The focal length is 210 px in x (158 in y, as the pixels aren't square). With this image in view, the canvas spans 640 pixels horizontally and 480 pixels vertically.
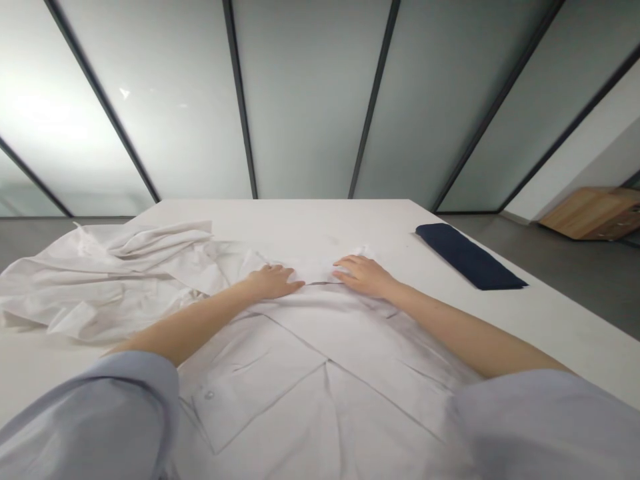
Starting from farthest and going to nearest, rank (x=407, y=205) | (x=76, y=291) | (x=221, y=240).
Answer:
1. (x=407, y=205)
2. (x=221, y=240)
3. (x=76, y=291)

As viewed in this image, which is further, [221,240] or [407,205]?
[407,205]

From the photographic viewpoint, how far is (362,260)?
452 millimetres

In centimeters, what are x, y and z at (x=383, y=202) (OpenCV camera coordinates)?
(30.3, -24.3, 105.1)

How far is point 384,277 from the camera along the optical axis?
15.77 inches

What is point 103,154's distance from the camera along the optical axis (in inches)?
65.26

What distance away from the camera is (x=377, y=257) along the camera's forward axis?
0.580m

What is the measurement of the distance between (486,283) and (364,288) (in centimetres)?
34.6

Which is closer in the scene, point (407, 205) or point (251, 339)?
point (251, 339)

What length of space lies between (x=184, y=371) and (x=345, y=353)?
0.814 feet

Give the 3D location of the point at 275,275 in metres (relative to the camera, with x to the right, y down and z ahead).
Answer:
(-0.092, 0.096, 0.413)

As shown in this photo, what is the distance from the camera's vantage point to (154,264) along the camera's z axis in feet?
1.338

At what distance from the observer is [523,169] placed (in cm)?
243.6

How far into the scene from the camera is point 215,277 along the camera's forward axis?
452mm

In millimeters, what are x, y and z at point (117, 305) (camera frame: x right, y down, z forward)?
(-382, 165, 351)

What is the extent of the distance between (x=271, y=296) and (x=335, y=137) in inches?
75.94

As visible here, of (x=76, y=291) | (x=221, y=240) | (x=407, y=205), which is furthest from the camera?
(x=407, y=205)

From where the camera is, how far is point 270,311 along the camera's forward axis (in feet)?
1.299

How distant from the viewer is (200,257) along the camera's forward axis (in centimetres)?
46.8

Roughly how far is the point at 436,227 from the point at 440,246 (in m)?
0.107

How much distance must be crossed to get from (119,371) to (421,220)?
0.947 m

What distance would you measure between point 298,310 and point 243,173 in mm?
1929
